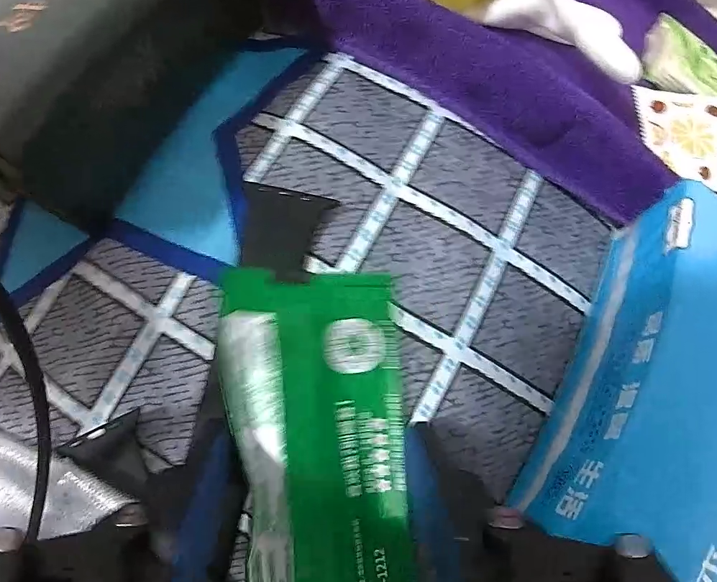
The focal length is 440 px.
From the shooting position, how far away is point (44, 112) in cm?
8.2

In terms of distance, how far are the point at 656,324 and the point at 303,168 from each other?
0.117 metres

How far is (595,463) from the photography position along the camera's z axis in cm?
8.7

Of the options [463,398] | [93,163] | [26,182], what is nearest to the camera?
[26,182]

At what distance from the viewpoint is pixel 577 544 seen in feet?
0.225

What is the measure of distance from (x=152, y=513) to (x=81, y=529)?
6.4 centimetres

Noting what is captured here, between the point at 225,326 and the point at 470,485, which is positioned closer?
the point at 470,485

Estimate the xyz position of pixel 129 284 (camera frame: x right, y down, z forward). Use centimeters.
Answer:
(-7.2, -0.3, 12.8)

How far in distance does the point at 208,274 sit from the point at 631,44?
0.249 m

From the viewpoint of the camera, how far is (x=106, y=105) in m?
0.102

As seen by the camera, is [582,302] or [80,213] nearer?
[80,213]

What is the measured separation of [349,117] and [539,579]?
0.484 feet

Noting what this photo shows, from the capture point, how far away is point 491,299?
141mm

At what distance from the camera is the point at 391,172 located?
148mm

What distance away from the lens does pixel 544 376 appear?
0.450ft

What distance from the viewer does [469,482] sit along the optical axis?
0.295 ft

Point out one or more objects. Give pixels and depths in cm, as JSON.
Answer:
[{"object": "blue tissue pack", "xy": [692, 406], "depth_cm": 8.0}, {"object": "green plastic packet", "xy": [332, 442], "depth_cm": 10.9}, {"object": "black strap", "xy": [285, 219], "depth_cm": 13.9}, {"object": "silver pouch", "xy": [1, 499], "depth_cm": 10.0}]

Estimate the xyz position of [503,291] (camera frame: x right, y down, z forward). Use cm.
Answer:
(4.8, 0.0, 14.2)
